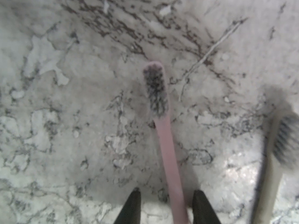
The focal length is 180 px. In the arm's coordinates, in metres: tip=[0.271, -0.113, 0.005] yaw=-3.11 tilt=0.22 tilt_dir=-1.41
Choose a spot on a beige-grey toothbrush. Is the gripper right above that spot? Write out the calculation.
Beige-grey toothbrush: pixel (267, 199)
Going straight down, the gripper lands at: (163, 199)
Error right in the image: about 0.050 m
Error up in the image: about 0.006 m
Image right, in the arm's axes = (cos(yaw), sin(yaw)) = (cos(-3.11), sin(-3.11)) = (-1.000, -0.032)
Image up, in the arm's axes = (-sin(yaw), cos(yaw)) = (0.032, -1.000)
Move = error right * image right + error up * image up = 0.050 * (-1.000, -0.032) + 0.006 * (0.032, -1.000) = (-0.050, -0.008) m
New position = tip + move = (0.271, -0.113) + (-0.050, -0.008) = (0.221, -0.121) m
Length of the move = sqrt((-0.050)^2 + (-0.008)^2) = 0.051 m
Lined up (within 0.02 m)? 0.051 >= 0.02, so no
